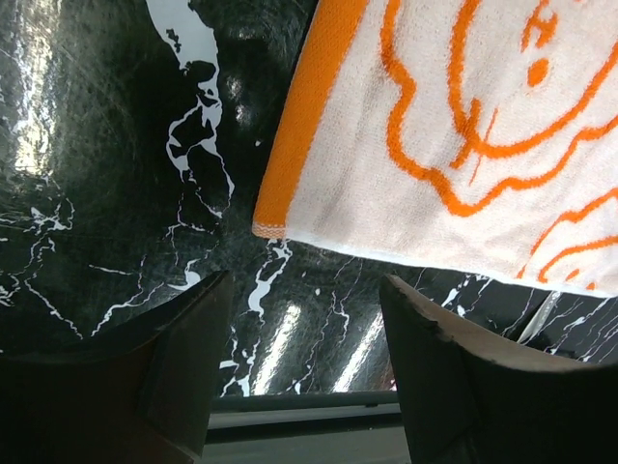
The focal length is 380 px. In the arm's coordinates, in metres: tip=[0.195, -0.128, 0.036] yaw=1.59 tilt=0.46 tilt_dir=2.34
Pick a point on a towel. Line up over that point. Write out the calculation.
Towel: pixel (447, 139)
Going straight down, the gripper lands at: (284, 245)
Error right in the picture ≈ 0.076 m
Error up in the picture ≈ 0.045 m
Picture right, in the arm's axes = (cos(yaw), sin(yaw)) = (cos(1.59), sin(1.59)) = (-0.019, 1.000)
Picture up, in the arm's axes = (-sin(yaw), cos(yaw)) = (-1.000, -0.019)
Move = error right * picture right + error up * picture up = 0.076 * (-0.019, 1.000) + 0.045 * (-1.000, -0.019) = (-0.046, 0.075) m
Target = tip + move = (0.195, -0.128) + (-0.046, 0.075) = (0.149, -0.053) m
Distance to move = sqrt((-0.046)^2 + 0.075^2) = 0.088 m
Lined up before the move (within 0.02 m)? 0.088 >= 0.02, so no
